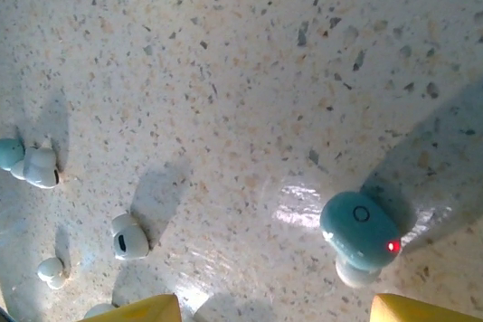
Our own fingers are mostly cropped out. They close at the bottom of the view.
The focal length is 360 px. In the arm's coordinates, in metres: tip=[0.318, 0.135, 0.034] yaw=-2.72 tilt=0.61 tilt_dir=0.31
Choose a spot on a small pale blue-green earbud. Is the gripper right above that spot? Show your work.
Small pale blue-green earbud: at (8, 149)
Spot straight below the gripper: (320, 264)
Offset right in the picture: about -0.211 m
Offset up in the picture: about 0.005 m
Picture right, in the arm's axes = (cos(yaw), sin(yaw)) = (cos(-2.72), sin(-2.72)) = (-0.912, -0.409)
Picture up, in the arm's axes = (-sin(yaw), cos(yaw)) = (0.409, -0.912)
Move = offset right * picture right + offset up * picture up = -0.211 * (-0.912, -0.409) + 0.005 * (0.409, -0.912) = (0.194, 0.082) m
New position = tip + move = (0.318, 0.135) + (0.194, 0.082) = (0.512, 0.217) m
Distance to move = sqrt(0.194^2 + 0.082^2) = 0.211 m
Lined up (within 0.02 m)? 0.211 >= 0.02, so no
